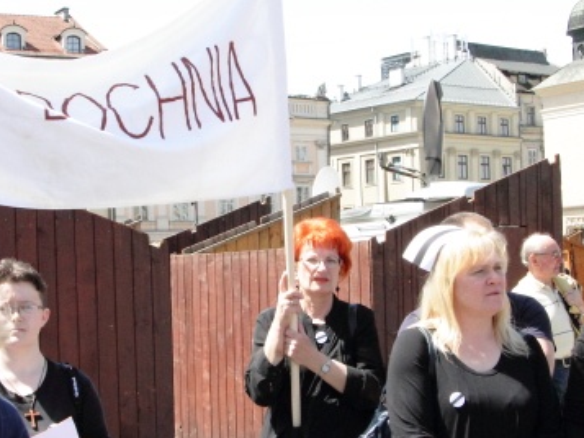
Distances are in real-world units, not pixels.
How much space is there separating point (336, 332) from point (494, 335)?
2.47 feet

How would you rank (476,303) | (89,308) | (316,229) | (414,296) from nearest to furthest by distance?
(476,303) < (316,229) < (89,308) < (414,296)

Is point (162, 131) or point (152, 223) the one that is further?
point (152, 223)

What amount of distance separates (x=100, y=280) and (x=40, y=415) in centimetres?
383

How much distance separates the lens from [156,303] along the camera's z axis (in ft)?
26.9

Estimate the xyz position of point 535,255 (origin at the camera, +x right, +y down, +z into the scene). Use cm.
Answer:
(157, 24, 717)

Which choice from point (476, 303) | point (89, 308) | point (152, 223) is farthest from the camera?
point (152, 223)

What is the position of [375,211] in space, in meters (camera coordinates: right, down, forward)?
(1.01, -0.09, 13.49)

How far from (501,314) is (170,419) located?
4696 mm

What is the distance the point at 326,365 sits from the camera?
432cm

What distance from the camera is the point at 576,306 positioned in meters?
8.04

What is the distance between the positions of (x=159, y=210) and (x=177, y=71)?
6839 cm

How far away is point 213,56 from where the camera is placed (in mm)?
4796

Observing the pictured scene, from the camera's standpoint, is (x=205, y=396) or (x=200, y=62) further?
(x=205, y=396)

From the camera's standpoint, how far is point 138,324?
26.6 feet

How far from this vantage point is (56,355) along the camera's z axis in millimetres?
7662

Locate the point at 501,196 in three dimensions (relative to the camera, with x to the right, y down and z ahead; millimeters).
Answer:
(1918, -202, 10181)

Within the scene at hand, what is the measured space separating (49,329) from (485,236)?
4308mm

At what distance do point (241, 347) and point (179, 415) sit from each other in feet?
4.52

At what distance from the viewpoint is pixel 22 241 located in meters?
7.43

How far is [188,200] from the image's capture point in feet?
15.0

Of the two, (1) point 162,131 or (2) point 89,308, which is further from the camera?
(2) point 89,308

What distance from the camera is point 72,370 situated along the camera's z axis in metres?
4.29
